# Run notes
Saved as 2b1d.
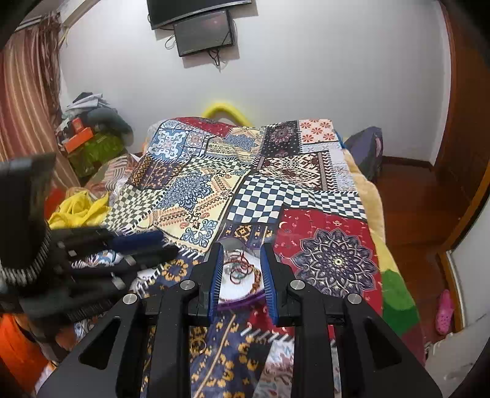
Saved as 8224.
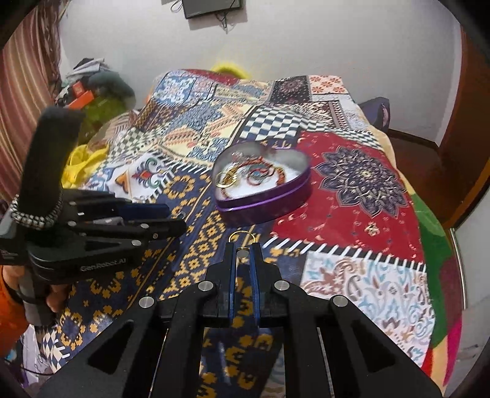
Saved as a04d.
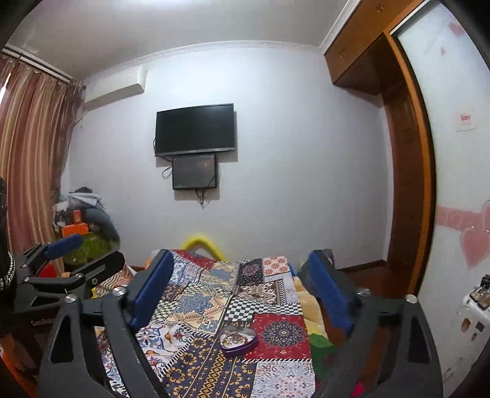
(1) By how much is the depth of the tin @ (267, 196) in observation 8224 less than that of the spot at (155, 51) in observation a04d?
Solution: 1331 mm.
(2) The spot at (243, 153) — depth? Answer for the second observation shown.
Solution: 213 mm.
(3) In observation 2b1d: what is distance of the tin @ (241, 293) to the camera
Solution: 192 mm.
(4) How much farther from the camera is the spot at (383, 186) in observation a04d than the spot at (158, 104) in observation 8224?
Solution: 1123 mm.
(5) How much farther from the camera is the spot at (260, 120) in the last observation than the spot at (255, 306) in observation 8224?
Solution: 1524 mm.
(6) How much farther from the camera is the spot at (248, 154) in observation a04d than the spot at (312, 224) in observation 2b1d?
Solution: 1354 mm.
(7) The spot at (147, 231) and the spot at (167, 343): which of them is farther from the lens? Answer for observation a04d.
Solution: The spot at (147, 231).
